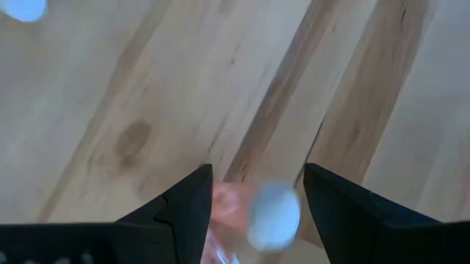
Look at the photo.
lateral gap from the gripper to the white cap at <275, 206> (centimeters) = 1.3 to the right
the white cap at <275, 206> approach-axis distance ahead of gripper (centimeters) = 3.6
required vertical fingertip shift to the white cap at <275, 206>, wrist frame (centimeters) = 4.7 down
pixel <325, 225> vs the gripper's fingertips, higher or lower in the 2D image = lower
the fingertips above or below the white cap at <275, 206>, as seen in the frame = above
